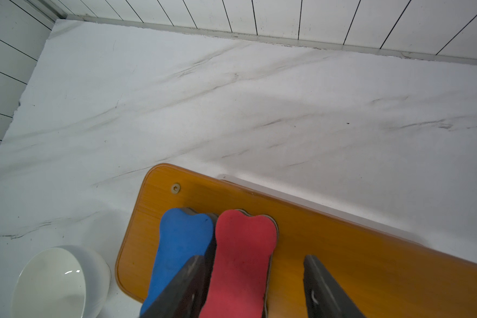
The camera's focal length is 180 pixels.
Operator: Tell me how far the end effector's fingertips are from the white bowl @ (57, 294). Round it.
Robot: 37 cm
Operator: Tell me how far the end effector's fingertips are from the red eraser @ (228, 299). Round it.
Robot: 3 cm
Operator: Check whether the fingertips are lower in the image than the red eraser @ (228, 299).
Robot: no
